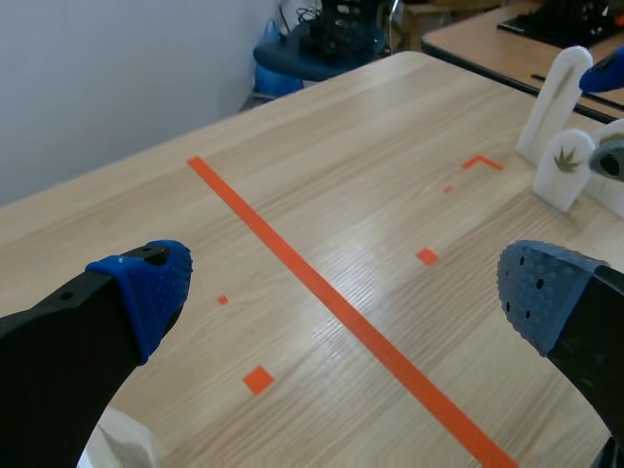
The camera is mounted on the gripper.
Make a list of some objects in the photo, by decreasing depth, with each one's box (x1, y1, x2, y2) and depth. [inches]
- blue plastic bag: [254, 20, 303, 98], 71.7 in
- blue chair: [254, 0, 385, 82], 60.8 in
- brown desk: [422, 1, 624, 122], 31.6 in
- brown desk: [0, 53, 624, 468], 19.9 in
- white plastic object: [516, 46, 593, 165], 18.2 in
- white plastic object: [532, 129, 595, 212], 17.5 in
- white holder with leaf: [516, 46, 624, 218], 17.3 in
- white plastic object: [78, 407, 161, 468], 11.3 in

